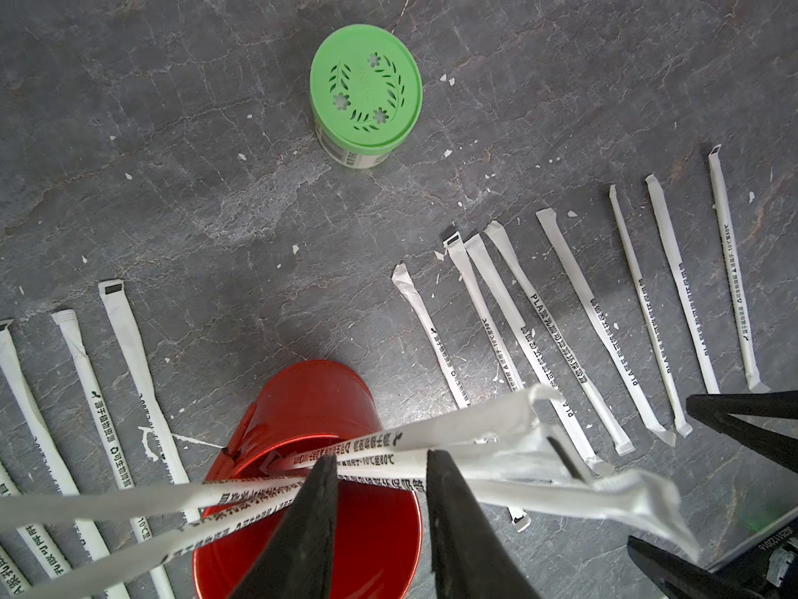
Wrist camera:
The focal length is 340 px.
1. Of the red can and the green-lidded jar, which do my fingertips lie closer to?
the red can
